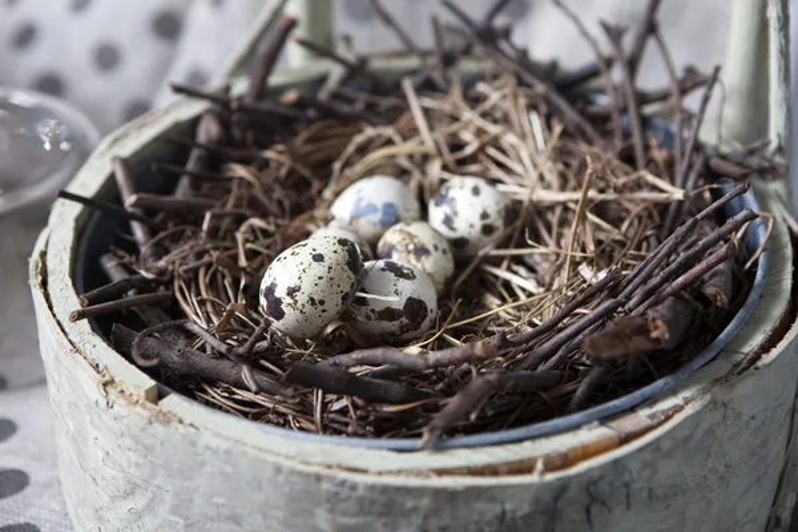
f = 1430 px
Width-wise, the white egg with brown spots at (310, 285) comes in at 23 millimeters.
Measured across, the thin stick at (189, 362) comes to 7 millimeters.
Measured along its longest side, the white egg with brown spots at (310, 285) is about 32 millimeters.
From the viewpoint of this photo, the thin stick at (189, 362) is 388 millimeters away.
